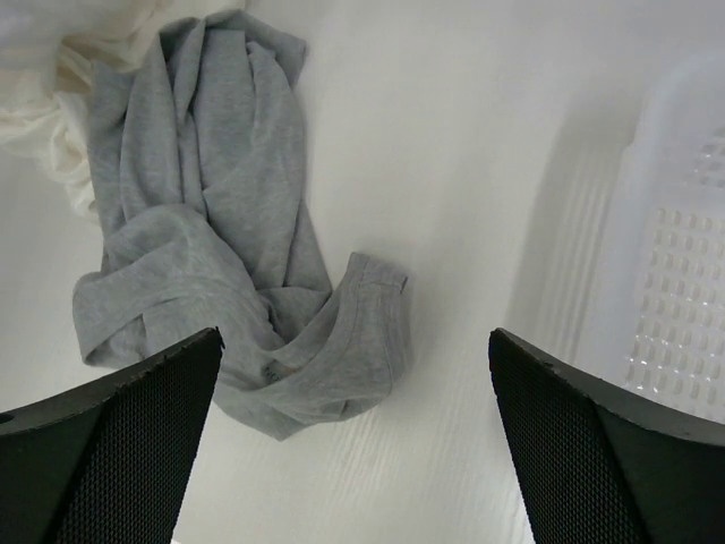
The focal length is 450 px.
distance from camera to the table at x=452, y=125? Roughly is fine.
35 centimeters

Give me the depth of the perforated white plastic basket at x=680, y=283. Roughly is fine.
30 centimeters

Let me know whether the spot at x=452, y=105 is farther from the camera than 50 centimeters. Answer yes or no.
no

Give me the depth of the spot at x=502, y=240. Roughly is fine.
33 centimeters

Work out which of the cream garment at x=67, y=102 and the spot at x=535, y=392 is closer to the camera.
the spot at x=535, y=392

Find the real distance, not the image one, between the spot at x=119, y=408 and the cream garment at x=67, y=102. Roughly is fine.
36 centimeters

Please tell me the depth of the spot at x=119, y=408 as seen from the camera. Roughly is fine.
9 centimeters

please estimate depth for the spot at x=91, y=78
Roughly is fine.
37 centimeters

